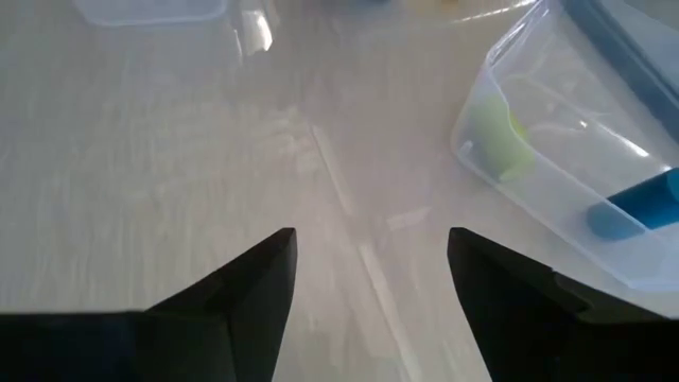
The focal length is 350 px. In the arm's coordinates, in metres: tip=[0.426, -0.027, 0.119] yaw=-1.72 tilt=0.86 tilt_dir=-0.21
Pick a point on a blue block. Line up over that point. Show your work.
Blue block: pixel (637, 207)
Where the gripper would land: (343, 314)
Offset right in the picture ~ 0.185 m
Offset up in the picture ~ 0.060 m
Picture right, in the arm's axes = (cos(yaw), sin(yaw)) = (cos(-1.72), sin(-1.72)) = (-0.149, -0.989)
Picture up, in the arm's axes = (-sin(yaw), cos(yaw)) = (0.989, -0.149)
Move = offset right * picture right + offset up * picture up = 0.185 * (-0.149, -0.989) + 0.060 * (0.989, -0.149) = (0.032, -0.192) m
New position = tip + move = (0.426, -0.027) + (0.032, -0.192) = (0.458, -0.219) m
Distance to move = sqrt(0.032**2 + (-0.192)**2) = 0.195 m
Already lined up (within 0.02 m)? 0.195 >= 0.02, so no
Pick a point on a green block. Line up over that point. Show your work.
Green block: pixel (499, 143)
Where the gripper would land: (343, 314)
Offset right in the picture ~ 0.104 m
Offset up in the picture ~ 0.105 m
Picture right, in the arm's axes = (cos(yaw), sin(yaw)) = (cos(-1.72), sin(-1.72)) = (-0.149, -0.989)
Picture up, in the arm's axes = (-sin(yaw), cos(yaw)) = (0.989, -0.149)
Move = offset right * picture right + offset up * picture up = 0.104 * (-0.149, -0.989) + 0.105 * (0.989, -0.149) = (0.088, -0.119) m
New position = tip + move = (0.426, -0.027) + (0.088, -0.119) = (0.514, -0.146) m
Distance to move = sqrt(0.088**2 + (-0.119)**2) = 0.148 m
Already lined up (within 0.02 m)? 0.148 >= 0.02, so no
